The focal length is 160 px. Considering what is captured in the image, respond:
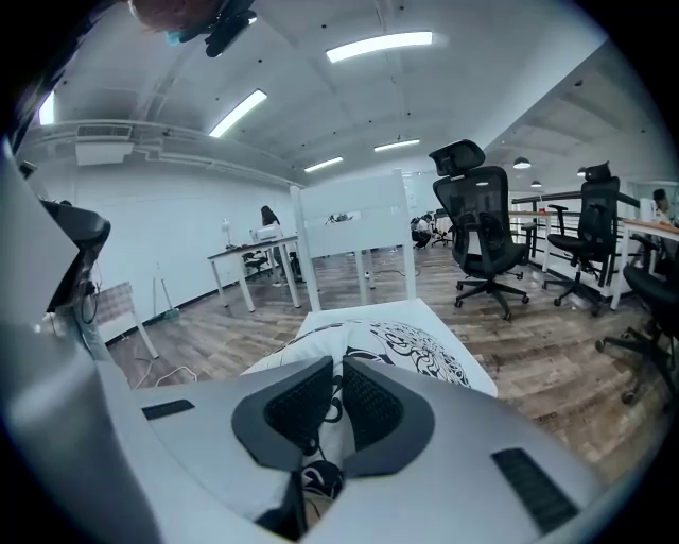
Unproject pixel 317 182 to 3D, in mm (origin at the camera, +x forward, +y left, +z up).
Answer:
(5328, 800, 3405)

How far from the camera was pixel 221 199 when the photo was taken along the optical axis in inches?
120.28

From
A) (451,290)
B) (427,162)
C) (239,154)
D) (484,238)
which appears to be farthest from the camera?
(427,162)

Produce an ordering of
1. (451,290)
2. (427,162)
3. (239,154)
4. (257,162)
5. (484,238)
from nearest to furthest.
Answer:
(484,238)
(451,290)
(239,154)
(257,162)
(427,162)

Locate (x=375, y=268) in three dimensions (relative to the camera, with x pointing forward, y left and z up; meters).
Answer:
(2.780, -0.627, 0.124)

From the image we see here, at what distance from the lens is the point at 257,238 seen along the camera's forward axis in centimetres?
219.1

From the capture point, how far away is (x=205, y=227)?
278.2 cm

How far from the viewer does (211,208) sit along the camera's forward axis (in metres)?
2.873

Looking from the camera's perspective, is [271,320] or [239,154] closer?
[271,320]

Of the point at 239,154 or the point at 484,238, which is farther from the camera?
the point at 239,154

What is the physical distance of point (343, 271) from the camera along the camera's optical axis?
2945 millimetres

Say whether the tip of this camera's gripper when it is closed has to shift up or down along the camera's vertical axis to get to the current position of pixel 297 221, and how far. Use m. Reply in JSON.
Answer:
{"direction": "up", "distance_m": 0.223}

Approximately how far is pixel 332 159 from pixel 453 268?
165.12 inches

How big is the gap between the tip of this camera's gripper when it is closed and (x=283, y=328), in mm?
1338

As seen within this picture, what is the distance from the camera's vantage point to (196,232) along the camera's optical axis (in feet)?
8.591

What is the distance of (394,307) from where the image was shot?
45.8cm

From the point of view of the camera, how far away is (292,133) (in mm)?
3314

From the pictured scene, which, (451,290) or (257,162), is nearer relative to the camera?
(451,290)

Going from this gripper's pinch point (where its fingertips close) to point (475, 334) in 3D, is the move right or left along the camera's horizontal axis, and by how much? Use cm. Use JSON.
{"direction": "right", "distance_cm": 82.2}

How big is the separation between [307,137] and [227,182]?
2499mm

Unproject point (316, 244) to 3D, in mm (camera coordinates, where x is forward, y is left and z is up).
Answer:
(493, 72, 96)

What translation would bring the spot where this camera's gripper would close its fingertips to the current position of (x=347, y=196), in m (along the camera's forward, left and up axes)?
(0.347, -0.031, 0.293)

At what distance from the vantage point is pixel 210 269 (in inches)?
114.73

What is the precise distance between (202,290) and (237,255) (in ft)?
6.983

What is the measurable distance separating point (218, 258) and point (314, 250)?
1921mm

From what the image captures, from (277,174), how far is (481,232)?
5.440m

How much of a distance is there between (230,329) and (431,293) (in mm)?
1995
